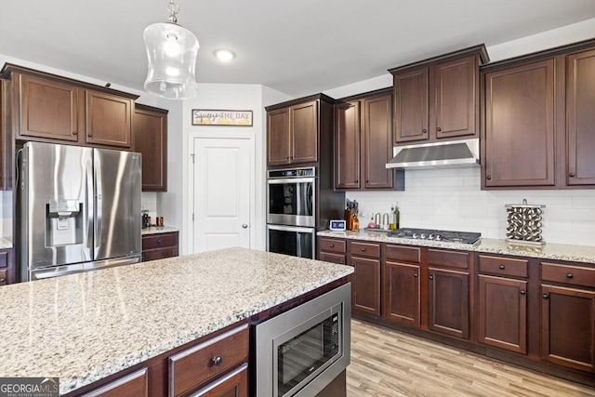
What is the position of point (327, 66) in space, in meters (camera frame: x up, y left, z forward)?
(1.44, -0.33, 3.39)

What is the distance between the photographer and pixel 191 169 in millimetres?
3834

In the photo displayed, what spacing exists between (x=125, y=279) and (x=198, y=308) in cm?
61

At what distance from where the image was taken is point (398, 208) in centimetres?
355

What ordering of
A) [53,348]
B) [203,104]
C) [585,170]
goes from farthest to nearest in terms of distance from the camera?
[203,104] → [585,170] → [53,348]

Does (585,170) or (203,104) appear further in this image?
(203,104)

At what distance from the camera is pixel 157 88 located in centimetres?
170

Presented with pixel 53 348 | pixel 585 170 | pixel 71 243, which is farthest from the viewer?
pixel 71 243

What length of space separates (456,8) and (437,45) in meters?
0.59

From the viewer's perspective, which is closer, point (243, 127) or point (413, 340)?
point (413, 340)

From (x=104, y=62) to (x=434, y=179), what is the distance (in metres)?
3.67

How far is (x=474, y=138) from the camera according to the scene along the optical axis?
107 inches

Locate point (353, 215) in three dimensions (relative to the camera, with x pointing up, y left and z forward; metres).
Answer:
(-0.20, -0.67, 3.72)

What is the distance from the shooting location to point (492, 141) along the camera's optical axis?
107 inches

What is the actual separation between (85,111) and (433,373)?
3.89m

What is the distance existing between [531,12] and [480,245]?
1846 millimetres

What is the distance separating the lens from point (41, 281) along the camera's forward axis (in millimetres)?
1483

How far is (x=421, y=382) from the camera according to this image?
2.20 metres

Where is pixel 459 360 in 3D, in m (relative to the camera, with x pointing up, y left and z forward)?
(-1.30, -1.30, 2.49)

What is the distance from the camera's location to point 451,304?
2660mm

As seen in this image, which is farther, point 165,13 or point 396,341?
point 396,341

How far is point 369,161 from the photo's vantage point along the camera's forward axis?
3.46 metres

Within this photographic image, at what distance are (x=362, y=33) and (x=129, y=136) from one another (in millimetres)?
2630
